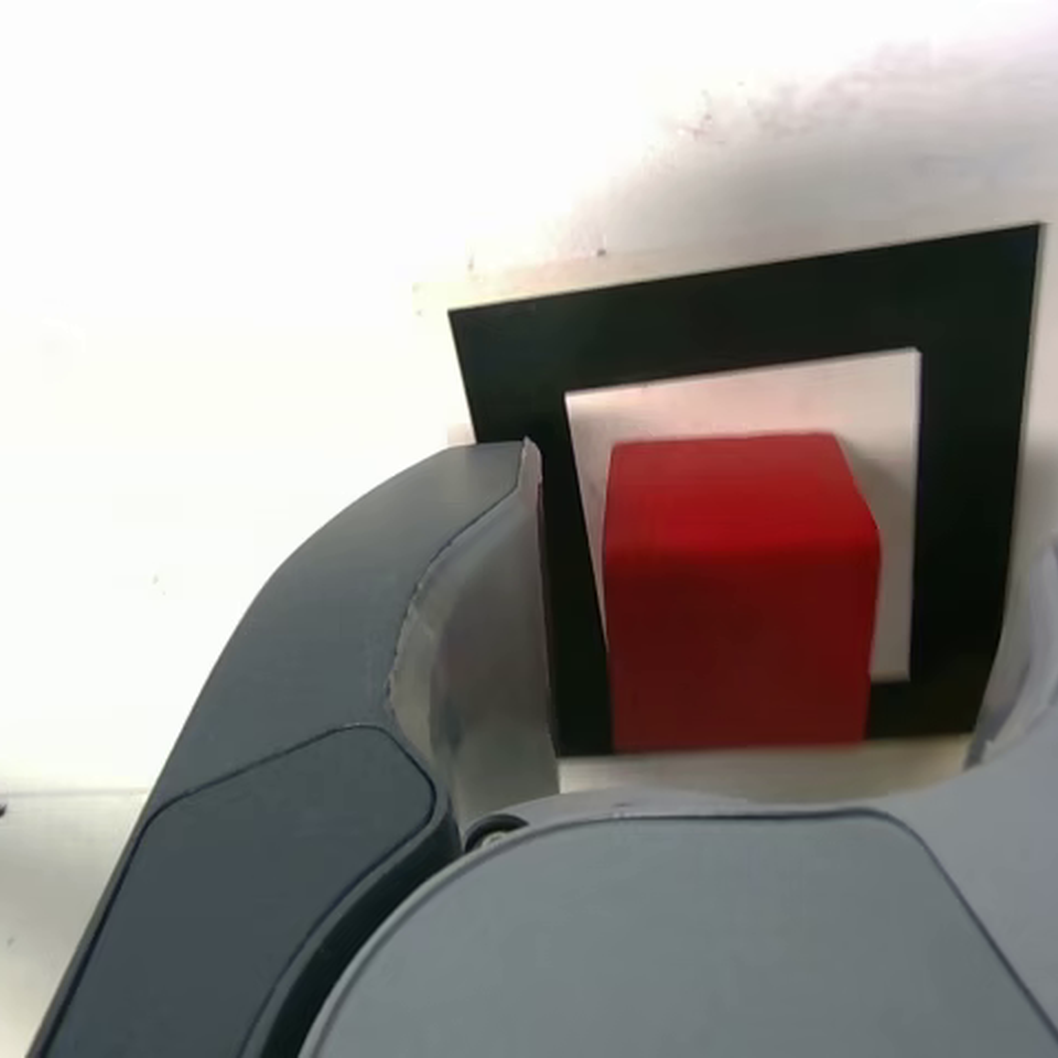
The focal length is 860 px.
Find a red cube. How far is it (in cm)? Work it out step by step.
Position in the image: (739, 538)
Endpoints: (604, 598), (875, 585)
Size in pixels = √((875 - 604)² + (598 - 585)²) = 271 px
Physical size ≈ 3.9 cm
Distance = focal length · physical size / size in pixels = 860 · 3.9 / 271 = 12.4 cm
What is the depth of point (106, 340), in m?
0.162
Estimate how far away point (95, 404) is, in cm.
16.8
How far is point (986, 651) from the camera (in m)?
0.172
